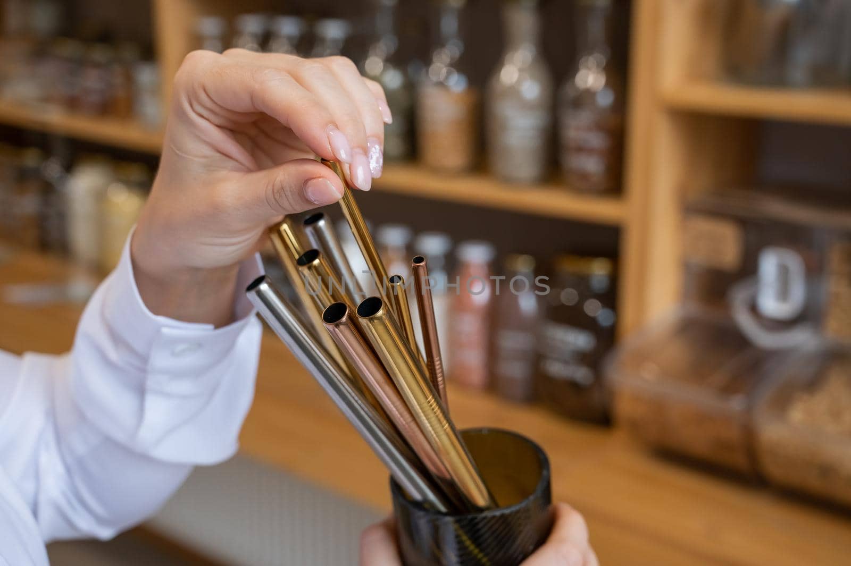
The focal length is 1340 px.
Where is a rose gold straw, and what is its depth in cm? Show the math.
Position in the image: (430, 327)
Edge pixels: (416, 256), (447, 411)
Apparent size = √((447 - 416)² + (411 - 256)²) = 158 px
Real size ≈ 6.9 cm
Distance = focal length × real size / apparent size = 1340 × 6.9 / 158 = 58.5 cm
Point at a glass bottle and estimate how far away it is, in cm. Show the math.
Position in the image: (577, 338)
Edge pixels: (572, 416), (584, 256)
Apparent size = √((584 - 572)² + (416 - 256)²) = 160 px
Real size ≈ 15.8 cm
Distance = focal length × real size / apparent size = 1340 × 15.8 / 160 = 132.3 cm
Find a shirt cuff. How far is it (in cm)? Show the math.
Position in the image: (165, 371)
Edge pixels: (78, 327), (245, 414)
Apparent size = √((245 - 78)² + (414 - 327)²) = 188 px
Real size ≈ 10.5 cm
Distance = focal length × real size / apparent size = 1340 × 10.5 / 188 = 74.8 cm
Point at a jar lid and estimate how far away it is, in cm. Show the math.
Position in the image: (585, 264)
Edge pixels: (556, 262), (614, 267)
Apparent size = √((614 - 556)² + (267 - 262)²) = 58 px
Real size ≈ 5.7 cm
Distance = focal length × real size / apparent size = 1340 × 5.7 / 58 = 131.7 cm
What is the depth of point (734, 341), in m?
1.251
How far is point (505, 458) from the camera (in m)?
0.636
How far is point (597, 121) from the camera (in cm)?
126.9
